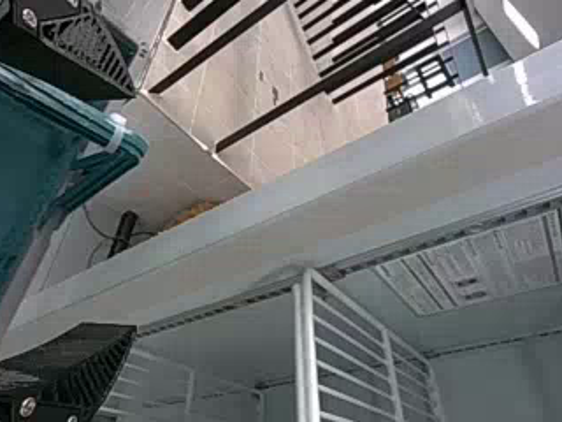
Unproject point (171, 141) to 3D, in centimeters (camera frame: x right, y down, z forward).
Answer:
(-34.2, -21.6, 117.9)

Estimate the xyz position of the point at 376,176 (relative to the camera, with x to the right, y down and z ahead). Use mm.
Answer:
(61, -22, 245)

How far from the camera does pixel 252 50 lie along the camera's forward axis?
1.92 m

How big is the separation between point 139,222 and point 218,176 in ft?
1.43

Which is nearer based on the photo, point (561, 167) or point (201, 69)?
point (561, 167)

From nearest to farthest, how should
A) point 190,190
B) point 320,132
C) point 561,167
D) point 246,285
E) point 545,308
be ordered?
point 561,167 < point 246,285 < point 545,308 < point 190,190 < point 320,132

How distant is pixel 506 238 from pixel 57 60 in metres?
0.31

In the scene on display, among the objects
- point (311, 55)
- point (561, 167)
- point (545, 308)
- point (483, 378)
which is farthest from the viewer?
point (311, 55)

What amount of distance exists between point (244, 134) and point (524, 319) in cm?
98.7

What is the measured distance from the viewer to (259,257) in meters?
0.32

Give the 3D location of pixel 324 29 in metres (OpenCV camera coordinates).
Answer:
(0.350, -1.487, 3.104)

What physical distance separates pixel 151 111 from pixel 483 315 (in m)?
0.99

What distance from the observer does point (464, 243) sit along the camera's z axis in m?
0.30

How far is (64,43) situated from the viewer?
12.6 cm

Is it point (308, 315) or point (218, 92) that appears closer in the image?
point (308, 315)

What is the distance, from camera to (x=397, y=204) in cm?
26.5

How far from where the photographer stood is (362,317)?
381mm

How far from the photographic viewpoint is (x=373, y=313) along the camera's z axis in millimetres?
413

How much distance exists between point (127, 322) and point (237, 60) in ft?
4.99

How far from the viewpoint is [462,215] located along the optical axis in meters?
0.28

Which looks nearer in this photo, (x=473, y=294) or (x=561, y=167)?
(x=561, y=167)

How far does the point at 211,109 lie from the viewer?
1.35 m

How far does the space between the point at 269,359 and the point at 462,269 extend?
0.30m
